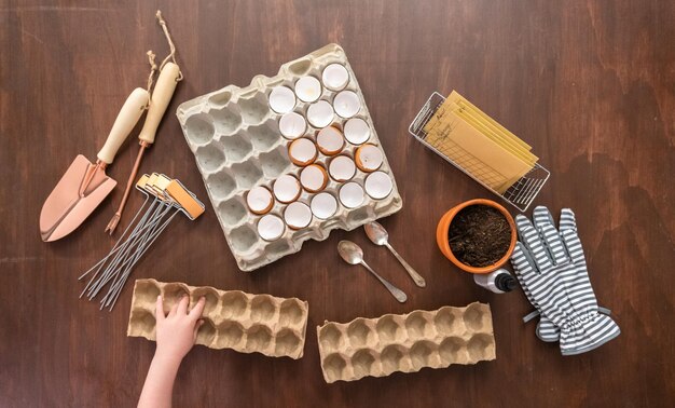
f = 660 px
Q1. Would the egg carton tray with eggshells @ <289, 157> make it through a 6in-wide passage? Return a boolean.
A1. False

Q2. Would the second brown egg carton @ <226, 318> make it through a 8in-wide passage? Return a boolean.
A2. True

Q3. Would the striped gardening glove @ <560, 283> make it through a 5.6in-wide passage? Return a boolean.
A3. True

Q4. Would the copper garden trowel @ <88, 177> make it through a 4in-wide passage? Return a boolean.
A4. True

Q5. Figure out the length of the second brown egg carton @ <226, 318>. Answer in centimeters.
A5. 29.5

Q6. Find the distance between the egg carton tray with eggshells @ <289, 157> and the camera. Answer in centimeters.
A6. 107.4

